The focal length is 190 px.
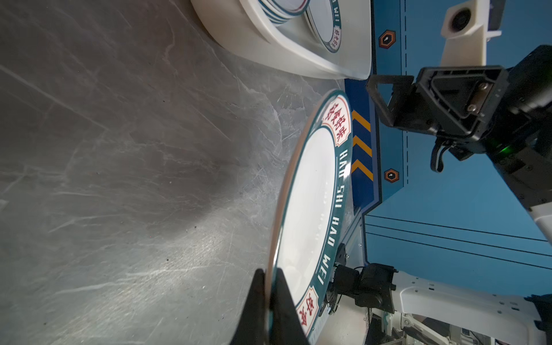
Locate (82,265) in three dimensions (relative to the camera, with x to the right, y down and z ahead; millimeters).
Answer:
(-141, 68, 146)

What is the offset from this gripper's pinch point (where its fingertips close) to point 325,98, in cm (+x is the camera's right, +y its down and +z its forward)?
(3.4, -9.0, 1.9)

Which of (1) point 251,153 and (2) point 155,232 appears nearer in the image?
(2) point 155,232

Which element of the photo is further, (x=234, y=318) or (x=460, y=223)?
(x=460, y=223)

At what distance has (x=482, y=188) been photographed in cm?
53.1

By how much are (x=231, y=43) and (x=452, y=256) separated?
83.5 cm

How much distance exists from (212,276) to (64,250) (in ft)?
0.463

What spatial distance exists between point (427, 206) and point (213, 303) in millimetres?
692

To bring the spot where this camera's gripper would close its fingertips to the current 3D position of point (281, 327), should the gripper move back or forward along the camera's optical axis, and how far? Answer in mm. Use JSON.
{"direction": "back", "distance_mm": 34}

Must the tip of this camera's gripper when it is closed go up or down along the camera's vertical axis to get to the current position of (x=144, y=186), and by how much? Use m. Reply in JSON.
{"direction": "up", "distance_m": 0.036}

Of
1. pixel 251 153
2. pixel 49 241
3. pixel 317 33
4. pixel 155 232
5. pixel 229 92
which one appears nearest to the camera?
pixel 49 241

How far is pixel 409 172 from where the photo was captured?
623 mm

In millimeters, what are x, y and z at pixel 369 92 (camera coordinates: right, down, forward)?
(135, -96, 259)

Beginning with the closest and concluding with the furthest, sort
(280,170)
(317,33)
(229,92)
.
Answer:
(229,92) < (280,170) < (317,33)

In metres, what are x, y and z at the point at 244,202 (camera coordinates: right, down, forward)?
(-0.034, 0.044, 0.275)

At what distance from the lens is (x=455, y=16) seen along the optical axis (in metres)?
0.224

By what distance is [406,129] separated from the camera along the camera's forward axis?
0.270 metres

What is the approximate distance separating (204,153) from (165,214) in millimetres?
73

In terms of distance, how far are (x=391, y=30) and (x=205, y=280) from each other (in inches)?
28.81

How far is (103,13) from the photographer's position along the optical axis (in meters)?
0.154

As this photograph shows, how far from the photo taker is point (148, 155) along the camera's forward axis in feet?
0.590

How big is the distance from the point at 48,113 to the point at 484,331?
0.601 metres

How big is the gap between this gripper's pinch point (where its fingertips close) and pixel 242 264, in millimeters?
197

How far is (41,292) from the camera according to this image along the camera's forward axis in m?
0.130

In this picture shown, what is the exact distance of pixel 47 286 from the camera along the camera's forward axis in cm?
13.3

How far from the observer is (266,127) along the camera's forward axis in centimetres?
31.1

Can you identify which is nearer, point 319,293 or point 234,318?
point 319,293
